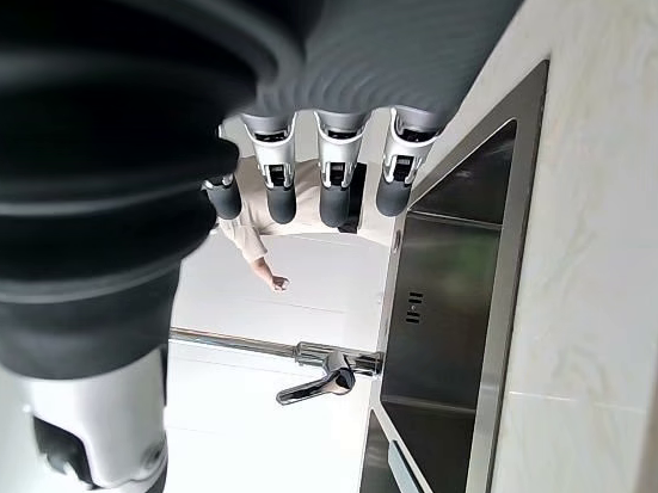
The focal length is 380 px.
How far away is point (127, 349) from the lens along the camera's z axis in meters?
0.058

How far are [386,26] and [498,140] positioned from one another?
27.8cm

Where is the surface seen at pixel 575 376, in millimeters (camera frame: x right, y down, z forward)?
(109, 59, 173)

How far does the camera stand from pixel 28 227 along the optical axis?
45 millimetres

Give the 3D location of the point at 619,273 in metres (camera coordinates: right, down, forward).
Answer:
(0.117, 0.012, 0.161)

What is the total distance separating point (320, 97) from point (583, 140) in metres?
0.171

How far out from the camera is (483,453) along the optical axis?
0.235 m

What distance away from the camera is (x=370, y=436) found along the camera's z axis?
57.5cm

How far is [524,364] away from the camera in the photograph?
215 mm

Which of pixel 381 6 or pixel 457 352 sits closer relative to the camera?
pixel 381 6

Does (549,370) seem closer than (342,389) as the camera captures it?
Yes

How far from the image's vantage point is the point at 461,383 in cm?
51.9

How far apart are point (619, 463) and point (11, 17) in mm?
206

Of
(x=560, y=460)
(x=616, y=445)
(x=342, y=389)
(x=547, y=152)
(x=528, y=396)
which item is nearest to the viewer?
(x=616, y=445)

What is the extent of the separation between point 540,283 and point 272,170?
0.160 metres

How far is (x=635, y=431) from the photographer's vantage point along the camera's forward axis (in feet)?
0.462

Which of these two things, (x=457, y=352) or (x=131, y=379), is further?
(x=457, y=352)

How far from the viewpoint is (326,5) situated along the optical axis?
0.212 feet

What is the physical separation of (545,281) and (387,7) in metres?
0.187

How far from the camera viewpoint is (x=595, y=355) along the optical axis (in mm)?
164

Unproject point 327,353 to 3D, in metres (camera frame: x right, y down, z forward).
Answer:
(-0.002, 0.158, 0.543)

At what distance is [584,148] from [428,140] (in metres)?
0.108

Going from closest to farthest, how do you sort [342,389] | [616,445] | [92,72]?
[92,72]
[616,445]
[342,389]
